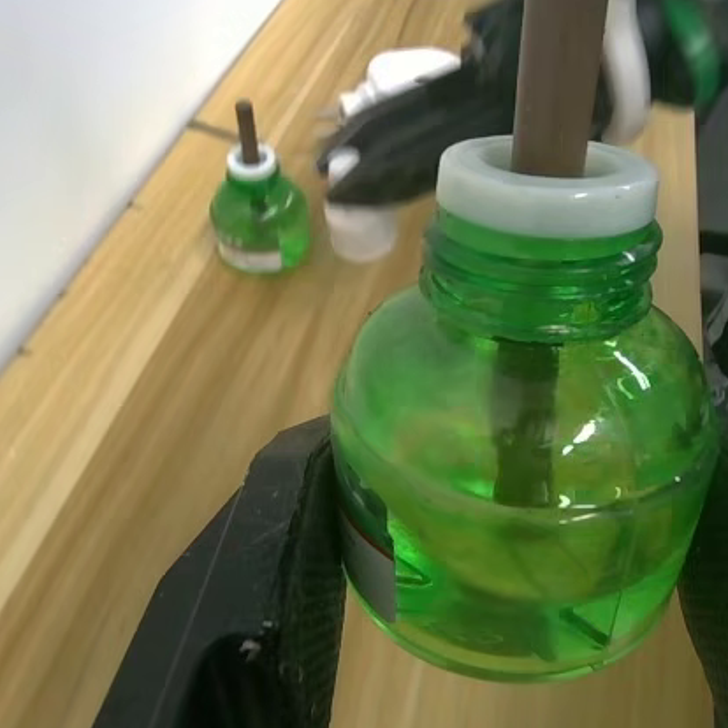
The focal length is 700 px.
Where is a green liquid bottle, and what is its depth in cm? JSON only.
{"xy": [261, 211], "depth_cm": 32.7}
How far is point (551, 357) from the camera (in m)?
0.067
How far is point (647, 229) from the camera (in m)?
0.067
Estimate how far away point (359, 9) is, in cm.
53.5
